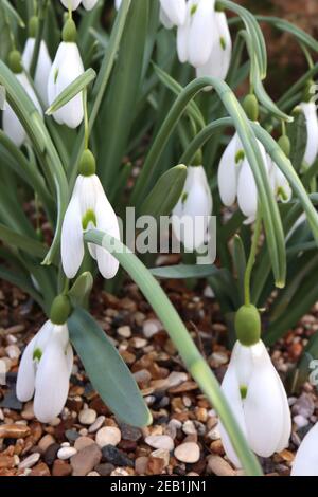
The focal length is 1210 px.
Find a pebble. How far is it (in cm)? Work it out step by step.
Location: (86, 460)
Opposite edges: (73, 473), (99, 447)
Apparent size = sqrt((99 - 73)**2 + (473 - 447)**2) = 37 px
Real size ~ 1.1 cm
Depth = focal length * real size / apparent size = 1210 * 1.1 / 37 = 36.0 cm
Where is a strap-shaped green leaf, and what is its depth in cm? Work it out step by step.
Location: (179, 342)
Opposite edges: (96, 229), (260, 473)
Apparent size = sqrt((260 - 96)**2 + (473 - 229)**2) = 294 px
Real size ~ 6.7 cm
Depth = focal length * real size / apparent size = 1210 * 6.7 / 294 = 27.6 cm
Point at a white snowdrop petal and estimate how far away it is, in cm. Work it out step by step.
Location: (264, 406)
Opposite edges: (261, 343), (265, 456)
Apparent size = sqrt((265 - 261)**2 + (456 - 343)**2) = 113 px
Real size ~ 2.8 cm
Depth = focal length * real size / apparent size = 1210 * 2.8 / 113 = 30.0 cm
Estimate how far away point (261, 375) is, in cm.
29.3
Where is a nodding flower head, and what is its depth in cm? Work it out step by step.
Location: (87, 219)
Opposite edges: (72, 277), (88, 150)
Apparent size = sqrt((88 - 72)**2 + (277 - 150)**2) = 128 px
Real size ~ 3.3 cm
Depth = focal length * real size / apparent size = 1210 * 3.3 / 128 = 31.2 cm
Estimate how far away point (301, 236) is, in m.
0.398
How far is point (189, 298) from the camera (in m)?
0.443
